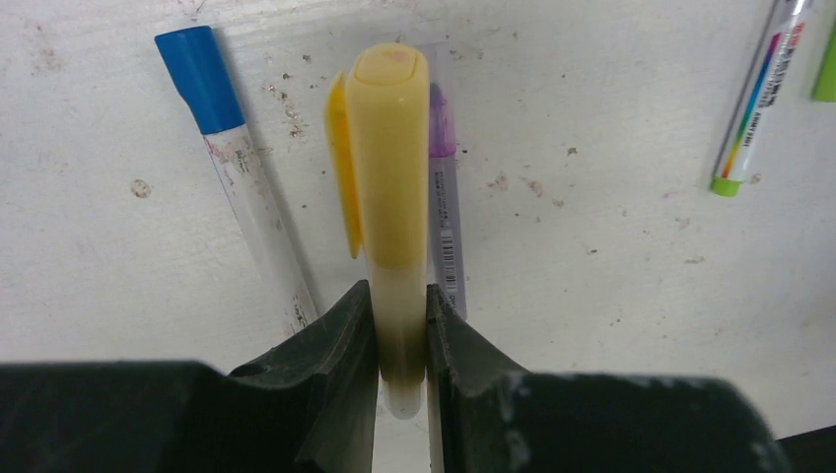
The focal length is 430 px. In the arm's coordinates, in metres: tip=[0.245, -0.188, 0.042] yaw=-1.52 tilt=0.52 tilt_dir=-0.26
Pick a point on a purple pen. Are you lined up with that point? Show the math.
Purple pen: pixel (445, 222)
Going straight down, the gripper lands at: (401, 290)
Gap right in the picture ≈ 0.023 m
Gap up in the picture ≈ 0.012 m
Picture right, in the arm's axes = (cos(yaw), sin(yaw)) = (cos(-1.52), sin(-1.52)) = (0.051, -0.999)
Picture up, in the arm's axes = (-sin(yaw), cos(yaw)) = (0.999, 0.051)
Move = gap right × picture right + gap up × picture up = 0.023 × (0.051, -0.999) + 0.012 × (0.999, 0.051) = (0.013, -0.022) m
Target = tip + move = (0.245, -0.188) + (0.013, -0.022) = (0.258, -0.210) m
Length of the move = √(0.013² + (-0.022)²) = 0.026 m
Lined up (within 0.02 m)? 0.026 ≥ 0.02, so no
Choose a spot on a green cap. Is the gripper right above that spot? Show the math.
Green cap: pixel (724, 186)
Going straight down, the gripper lands at: (401, 290)
Gap right in the picture ≈ 0.146 m
Gap up in the picture ≈ 0.025 m
Picture right, in the arm's axes = (cos(yaw), sin(yaw)) = (cos(-1.52), sin(-1.52)) = (0.051, -0.999)
Picture up, in the arm's axes = (-sin(yaw), cos(yaw)) = (0.999, 0.051)
Move = gap right × picture right + gap up × picture up = 0.146 × (0.051, -0.999) + 0.025 × (0.999, 0.051) = (0.032, -0.145) m
Target = tip + move = (0.245, -0.188) + (0.032, -0.145) = (0.277, -0.333) m
Length of the move = √(0.032² + (-0.145)²) = 0.148 m
Lined up (within 0.02 m)? 0.148 ≥ 0.02, so no
